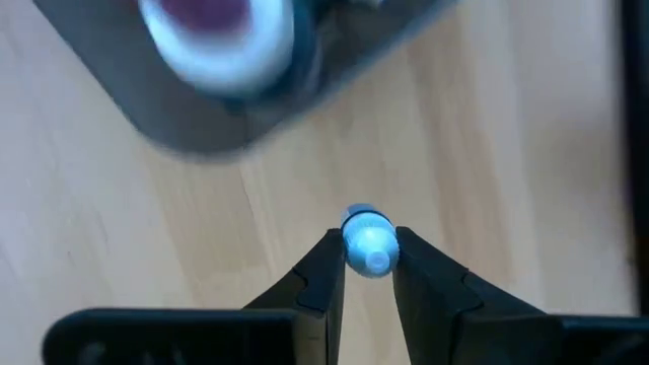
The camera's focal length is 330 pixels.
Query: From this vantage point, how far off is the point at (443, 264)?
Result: 7.6 centimeters.
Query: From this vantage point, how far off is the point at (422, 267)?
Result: 7.4 centimeters.
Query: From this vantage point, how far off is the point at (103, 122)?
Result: 16.8 centimeters.
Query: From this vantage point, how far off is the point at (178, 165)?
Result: 17.1 centimeters.
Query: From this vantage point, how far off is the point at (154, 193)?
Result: 17.4 centimeters.
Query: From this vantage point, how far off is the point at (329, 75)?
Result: 16.0 centimeters.
